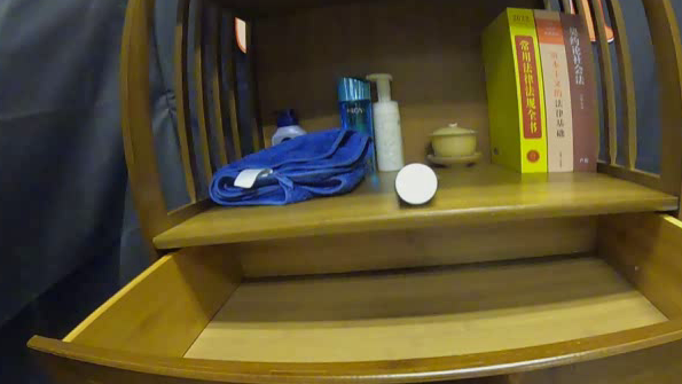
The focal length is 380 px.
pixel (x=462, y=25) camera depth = 66 centimeters.
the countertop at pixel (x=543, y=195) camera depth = 36 centimeters.
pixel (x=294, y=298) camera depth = 48 centimeters.
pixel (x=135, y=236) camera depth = 97 centimeters.
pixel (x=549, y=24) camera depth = 45 centimeters.
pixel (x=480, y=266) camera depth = 49 centimeters.
